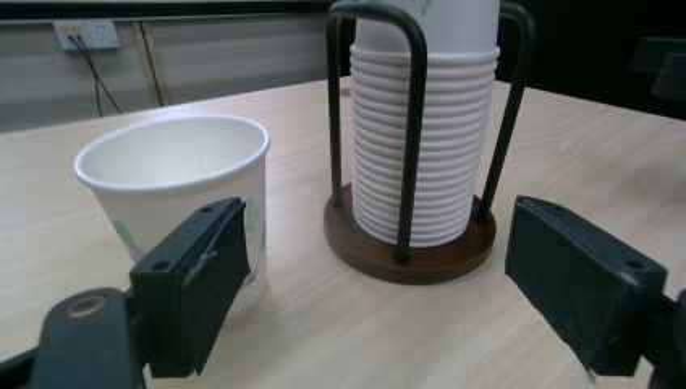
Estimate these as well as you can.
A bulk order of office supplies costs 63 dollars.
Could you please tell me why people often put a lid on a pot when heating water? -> A lid keeps the heat in, so the water boils faster.
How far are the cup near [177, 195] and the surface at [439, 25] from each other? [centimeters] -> Close to 11.9 cm.
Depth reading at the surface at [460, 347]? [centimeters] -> It's roughly 15.5 cm from the lens.
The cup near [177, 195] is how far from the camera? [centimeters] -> It's 11.8 cm away.
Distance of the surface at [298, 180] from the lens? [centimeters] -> 28.4 cm.
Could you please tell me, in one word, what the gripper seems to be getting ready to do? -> Grasping
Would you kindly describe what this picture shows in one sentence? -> An open black gripper reaches over a light wooden table, where a white paper cup stands beside a stack of similar cups in a dark holder with a round brown base.
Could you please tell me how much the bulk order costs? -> 63 dollars
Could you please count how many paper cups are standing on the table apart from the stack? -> Just one cup
